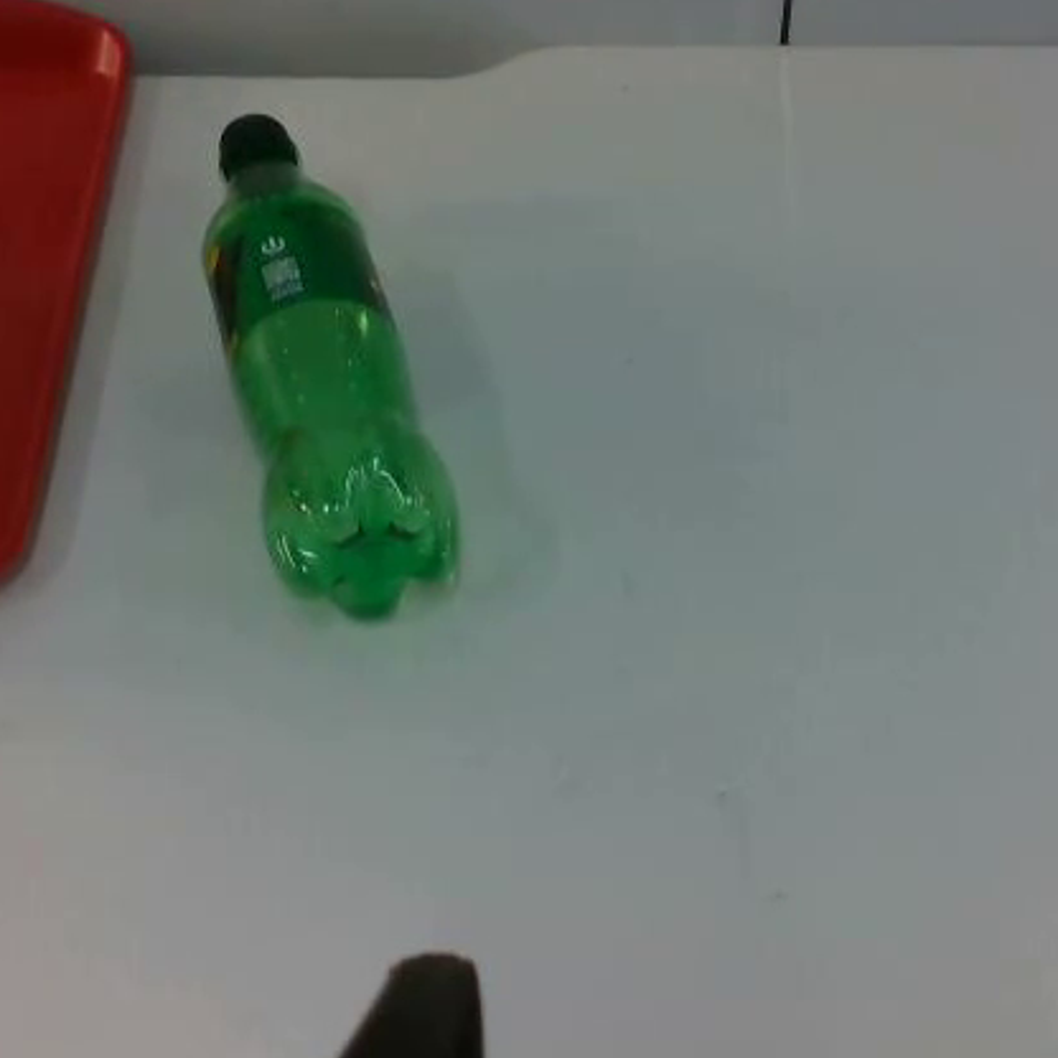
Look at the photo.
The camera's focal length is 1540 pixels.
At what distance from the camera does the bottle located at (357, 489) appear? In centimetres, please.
47.6 centimetres
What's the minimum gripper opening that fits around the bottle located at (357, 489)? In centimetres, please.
5.6 centimetres
